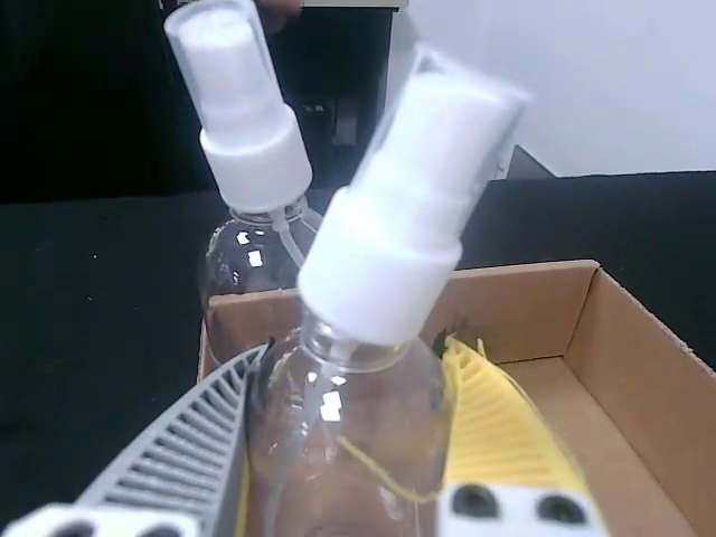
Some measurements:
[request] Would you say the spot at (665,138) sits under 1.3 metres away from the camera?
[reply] yes
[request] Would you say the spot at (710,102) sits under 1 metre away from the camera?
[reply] yes
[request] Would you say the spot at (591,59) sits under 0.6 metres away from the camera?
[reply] no
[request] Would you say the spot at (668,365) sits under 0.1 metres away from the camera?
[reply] no
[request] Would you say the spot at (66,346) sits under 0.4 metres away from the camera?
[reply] yes
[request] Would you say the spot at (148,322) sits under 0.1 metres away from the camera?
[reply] no
